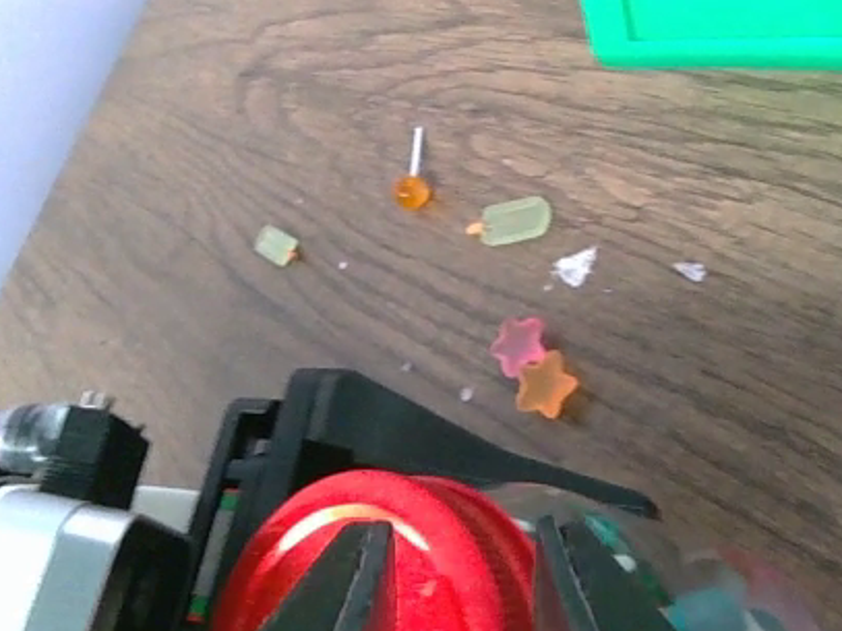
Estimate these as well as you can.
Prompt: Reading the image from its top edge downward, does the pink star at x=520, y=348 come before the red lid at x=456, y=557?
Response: Yes

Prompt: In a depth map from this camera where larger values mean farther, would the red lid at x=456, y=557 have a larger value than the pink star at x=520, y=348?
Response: No

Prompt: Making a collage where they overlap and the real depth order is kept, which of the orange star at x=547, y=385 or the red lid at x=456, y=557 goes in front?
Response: The red lid

